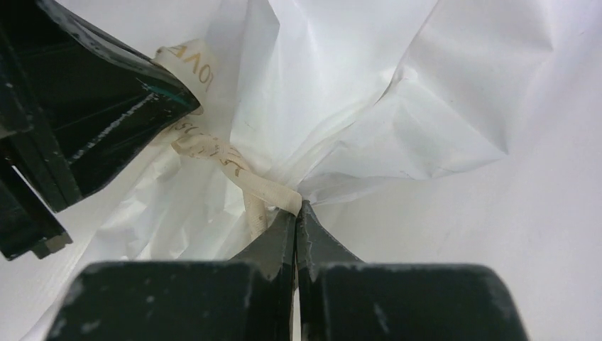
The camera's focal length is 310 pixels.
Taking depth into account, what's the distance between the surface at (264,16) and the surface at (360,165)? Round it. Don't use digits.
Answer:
Eight centimetres.
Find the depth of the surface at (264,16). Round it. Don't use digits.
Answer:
Fourteen centimetres.
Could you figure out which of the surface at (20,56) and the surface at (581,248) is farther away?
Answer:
The surface at (581,248).
